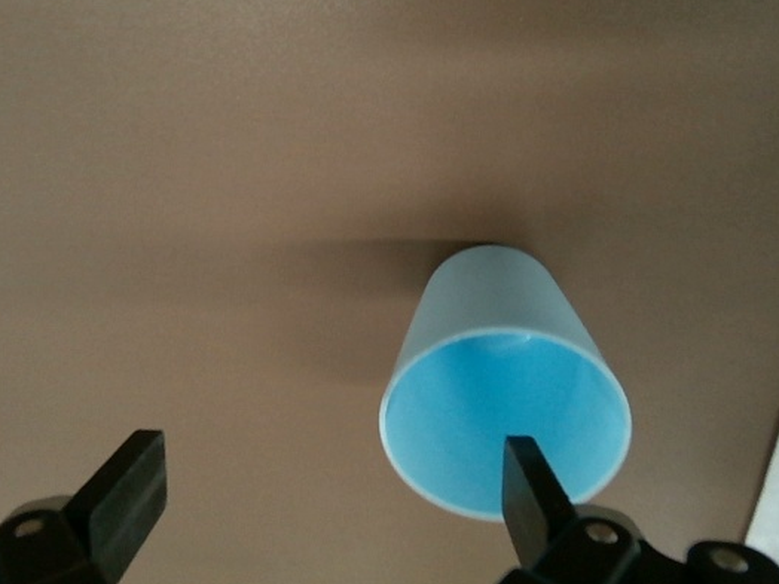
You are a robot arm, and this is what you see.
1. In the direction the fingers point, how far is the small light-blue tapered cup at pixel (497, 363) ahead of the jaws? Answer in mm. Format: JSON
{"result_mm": 94}
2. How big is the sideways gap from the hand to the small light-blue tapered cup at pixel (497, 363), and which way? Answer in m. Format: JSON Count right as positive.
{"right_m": 0.066}
